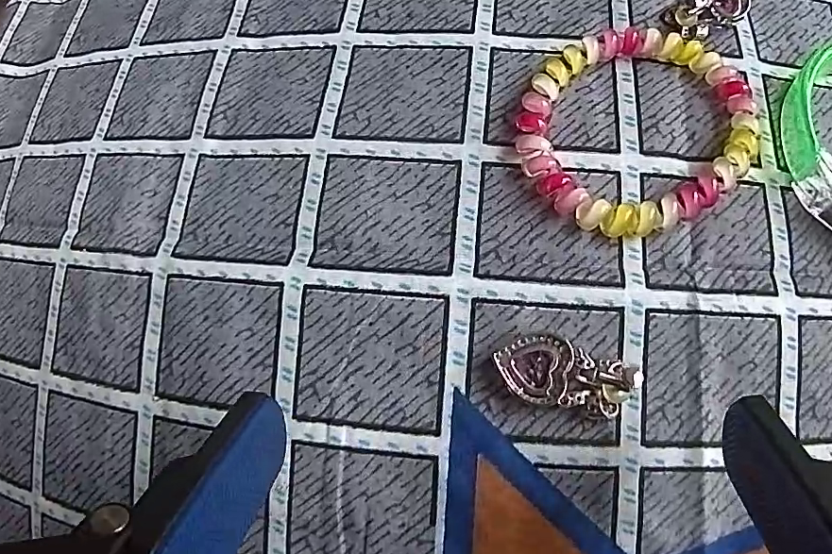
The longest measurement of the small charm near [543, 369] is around 3.2 cm.
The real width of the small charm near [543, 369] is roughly 1.5 cm.
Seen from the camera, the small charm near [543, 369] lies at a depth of 13.4 cm.
